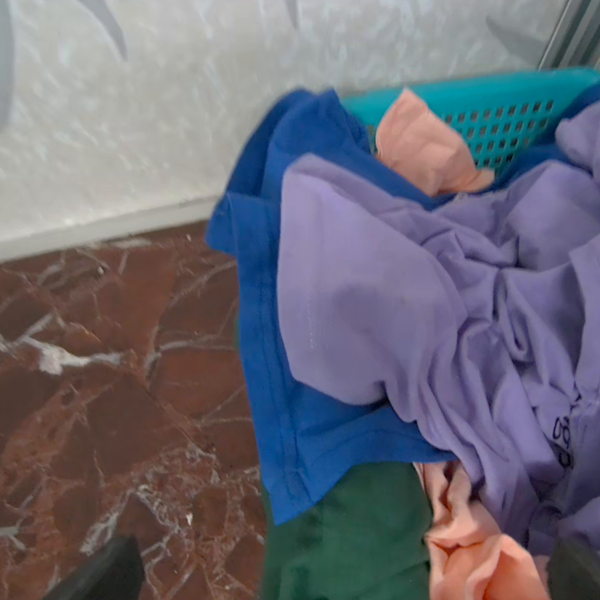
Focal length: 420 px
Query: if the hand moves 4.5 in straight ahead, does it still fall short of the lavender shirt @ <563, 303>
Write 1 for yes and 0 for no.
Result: 1
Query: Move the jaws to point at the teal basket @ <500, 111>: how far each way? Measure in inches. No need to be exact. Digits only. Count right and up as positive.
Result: [+5, +3]
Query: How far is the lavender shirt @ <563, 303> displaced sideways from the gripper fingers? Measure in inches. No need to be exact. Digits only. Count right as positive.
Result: +5
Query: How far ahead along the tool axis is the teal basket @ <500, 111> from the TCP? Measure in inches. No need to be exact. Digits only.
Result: 12
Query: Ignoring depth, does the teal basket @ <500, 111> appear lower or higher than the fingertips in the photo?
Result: higher
